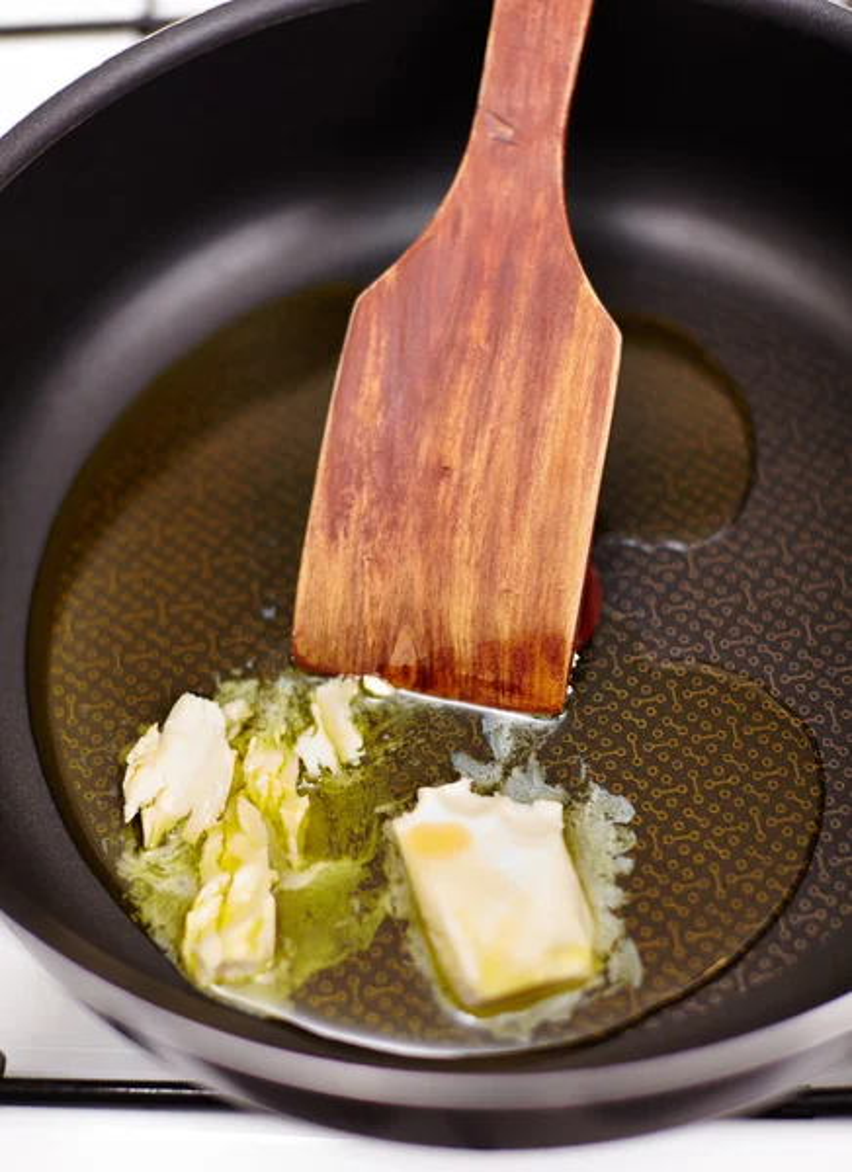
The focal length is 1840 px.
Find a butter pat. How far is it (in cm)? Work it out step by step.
Position in the image: (497, 893)
Edge pixels: (438, 788), (550, 987)
Size in pixels = sqrt((550 - 438)^2 + (987 - 788)^2) = 228 px
True size ≈ 5.0 cm
Distance = focal length * true size / size in pixels = 1840 * 5.0 / 228 = 40.4 cm
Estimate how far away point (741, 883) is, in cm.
41.9
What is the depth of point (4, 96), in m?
0.550
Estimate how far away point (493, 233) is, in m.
0.454
